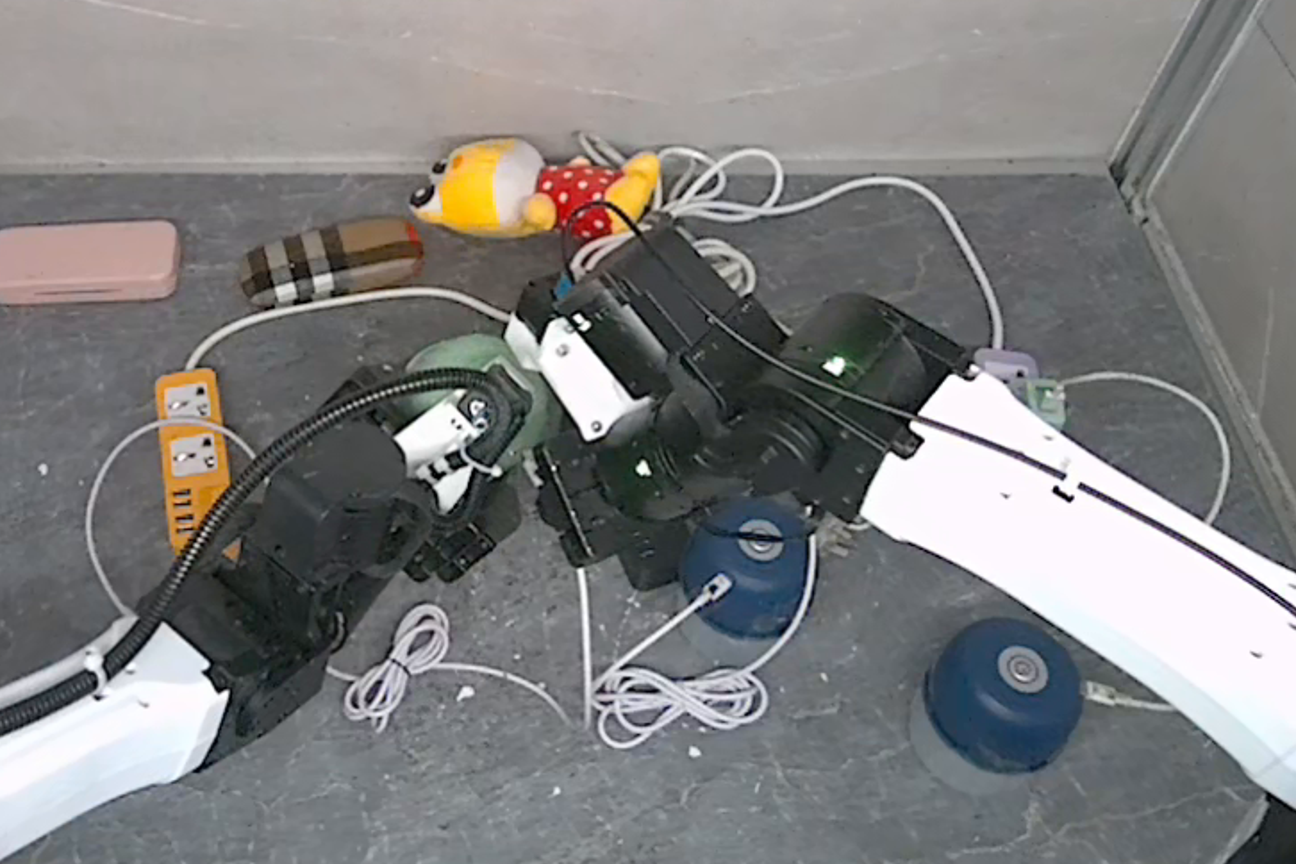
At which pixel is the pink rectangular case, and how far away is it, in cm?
(22, 259), 114.8 cm
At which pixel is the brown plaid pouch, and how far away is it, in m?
(359, 254), 1.125 m
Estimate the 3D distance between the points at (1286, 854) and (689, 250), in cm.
30.9
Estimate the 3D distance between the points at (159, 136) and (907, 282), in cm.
70.9
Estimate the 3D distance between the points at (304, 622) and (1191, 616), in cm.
38.3
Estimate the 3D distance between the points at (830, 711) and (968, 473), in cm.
47.8
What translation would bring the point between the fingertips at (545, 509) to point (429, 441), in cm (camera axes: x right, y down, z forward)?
-6.7, -4.3, -3.0
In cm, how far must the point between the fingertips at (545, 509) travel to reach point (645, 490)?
13.5
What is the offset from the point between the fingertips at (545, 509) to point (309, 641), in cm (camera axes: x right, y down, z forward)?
-12.4, 4.5, -11.7
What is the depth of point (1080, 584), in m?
0.475
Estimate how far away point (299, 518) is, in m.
0.616
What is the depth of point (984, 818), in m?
0.859
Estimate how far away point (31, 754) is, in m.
0.511
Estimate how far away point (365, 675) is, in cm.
90.3
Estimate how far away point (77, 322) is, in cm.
112.1
